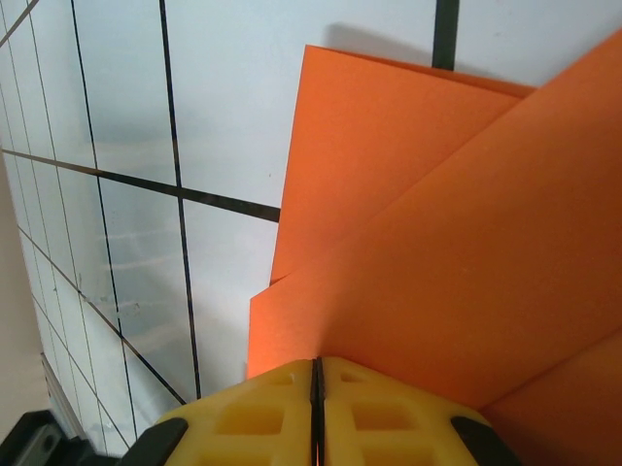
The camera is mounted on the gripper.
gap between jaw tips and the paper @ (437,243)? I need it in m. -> 0.048 m
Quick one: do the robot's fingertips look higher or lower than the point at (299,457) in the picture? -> higher
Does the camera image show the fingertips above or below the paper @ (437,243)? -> below
